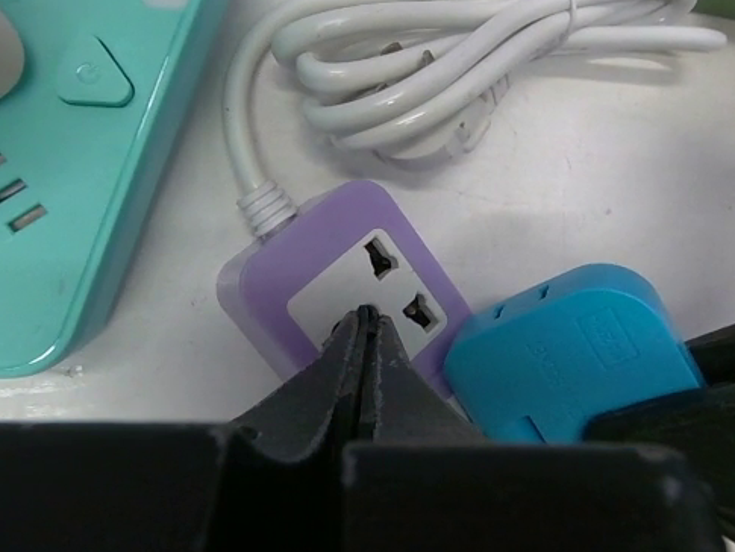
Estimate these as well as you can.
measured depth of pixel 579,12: 0.183 metres
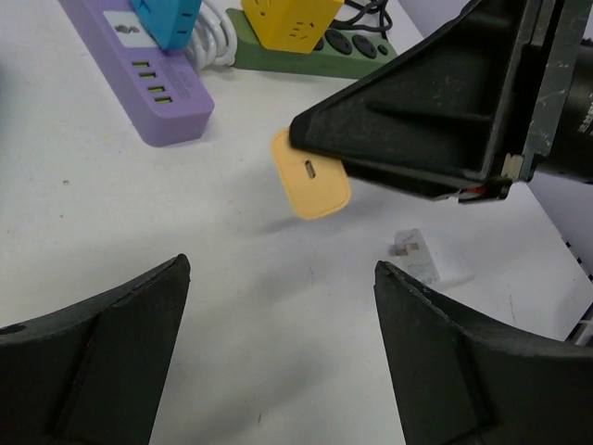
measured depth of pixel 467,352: 0.069 metres
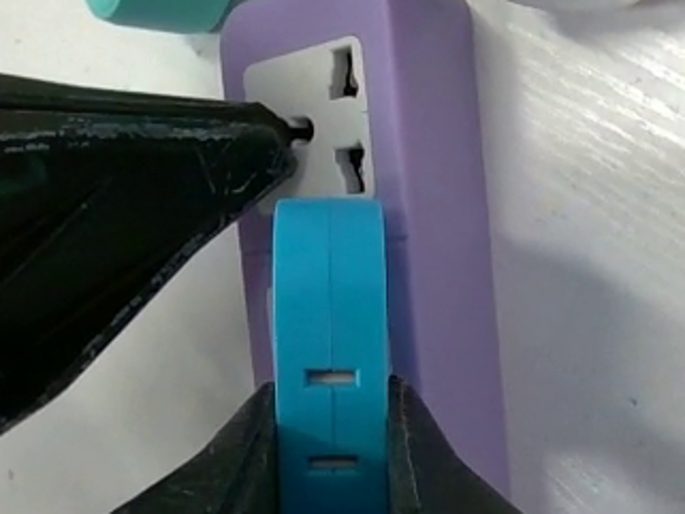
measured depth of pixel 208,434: 0.250 metres
